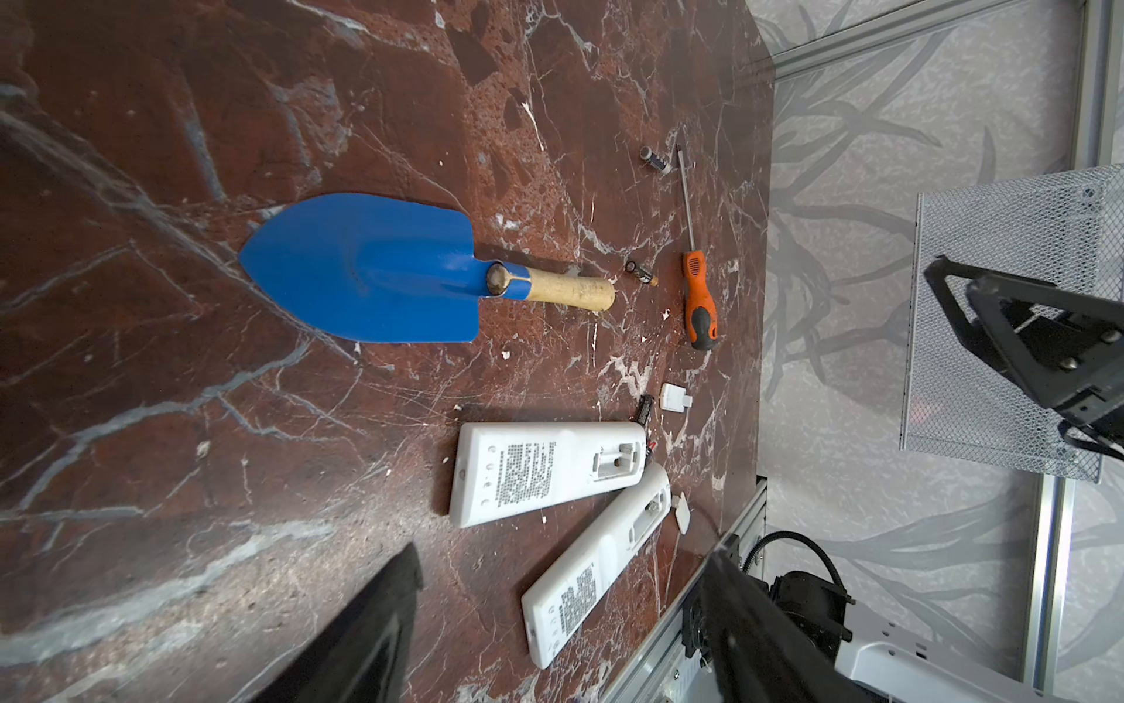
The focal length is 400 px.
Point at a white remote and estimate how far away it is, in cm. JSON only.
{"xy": [579, 577], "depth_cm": 27.5}
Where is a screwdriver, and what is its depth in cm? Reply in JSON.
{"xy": [700, 313], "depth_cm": 42.6}
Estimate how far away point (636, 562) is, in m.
0.38
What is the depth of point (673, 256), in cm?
40.6
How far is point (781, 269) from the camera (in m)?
0.76
